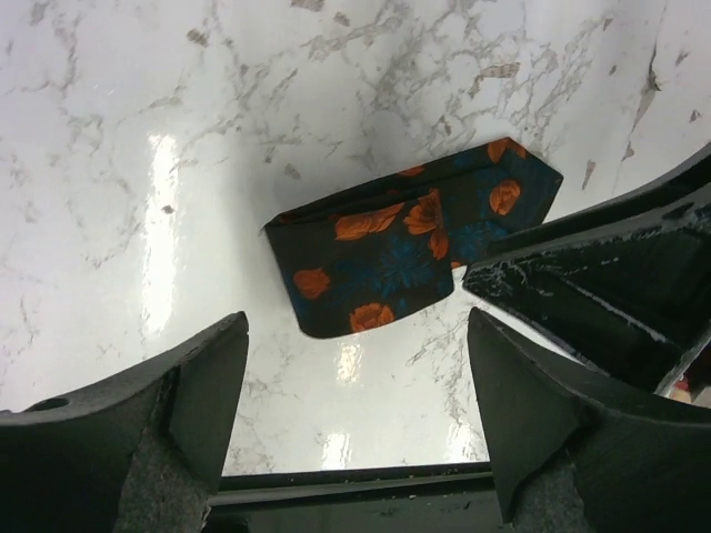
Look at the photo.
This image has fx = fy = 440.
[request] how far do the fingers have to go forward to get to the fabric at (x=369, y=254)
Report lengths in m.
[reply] 0.070
